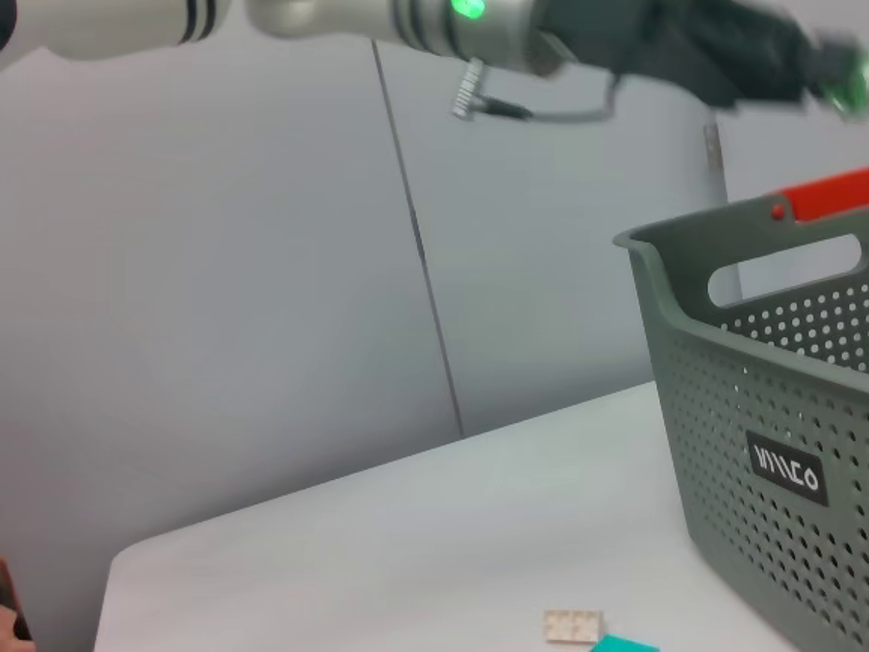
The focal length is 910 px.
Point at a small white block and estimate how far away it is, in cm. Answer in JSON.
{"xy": [564, 625], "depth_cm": 51.9}
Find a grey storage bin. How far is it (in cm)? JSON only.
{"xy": [811, 396], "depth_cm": 36.8}
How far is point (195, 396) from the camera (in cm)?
81.3
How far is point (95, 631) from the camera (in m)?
0.820
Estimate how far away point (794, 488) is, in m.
0.404
